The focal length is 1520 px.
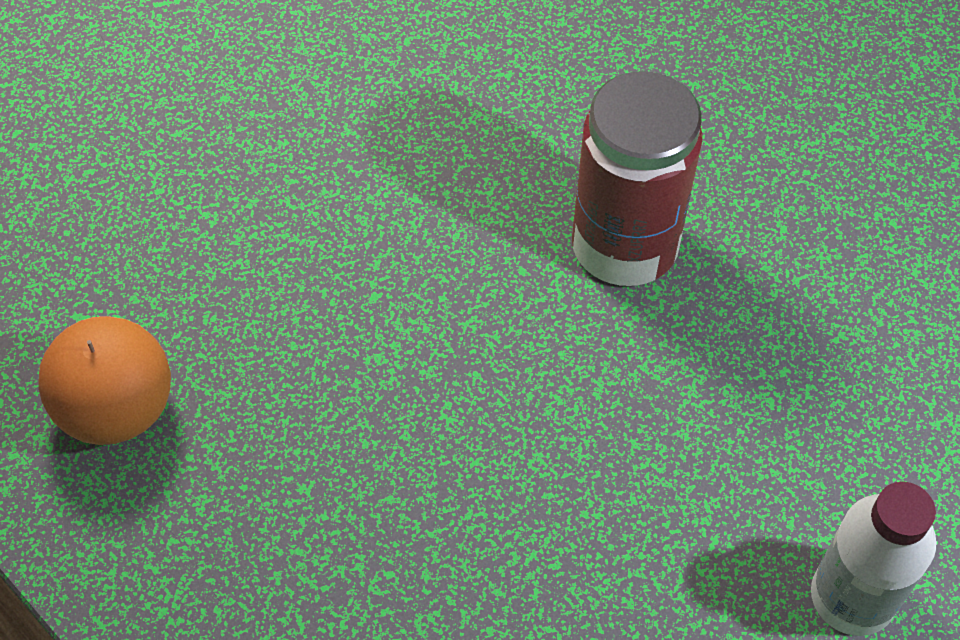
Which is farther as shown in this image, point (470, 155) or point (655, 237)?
point (470, 155)

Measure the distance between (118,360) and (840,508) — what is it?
1.430ft

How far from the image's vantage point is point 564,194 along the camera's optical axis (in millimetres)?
1030

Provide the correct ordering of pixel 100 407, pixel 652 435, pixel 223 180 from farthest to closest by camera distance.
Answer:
pixel 223 180, pixel 652 435, pixel 100 407

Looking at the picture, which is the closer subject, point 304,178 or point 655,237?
point 655,237

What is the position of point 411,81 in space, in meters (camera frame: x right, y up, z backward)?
(-0.049, 0.169, -1.080)

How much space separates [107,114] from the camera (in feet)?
3.49

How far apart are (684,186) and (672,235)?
0.05 m

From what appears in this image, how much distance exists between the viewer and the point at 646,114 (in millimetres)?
888

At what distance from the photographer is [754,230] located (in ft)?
3.33

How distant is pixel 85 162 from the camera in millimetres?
1041

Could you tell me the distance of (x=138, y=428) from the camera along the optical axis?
0.90 m

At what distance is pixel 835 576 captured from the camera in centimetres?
83.4

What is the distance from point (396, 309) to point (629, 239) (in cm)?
15.8

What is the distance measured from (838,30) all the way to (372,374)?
0.44 meters

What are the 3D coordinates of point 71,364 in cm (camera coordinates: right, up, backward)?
(-23.6, -2.6, -88.0)

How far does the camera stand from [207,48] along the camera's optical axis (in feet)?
3.59
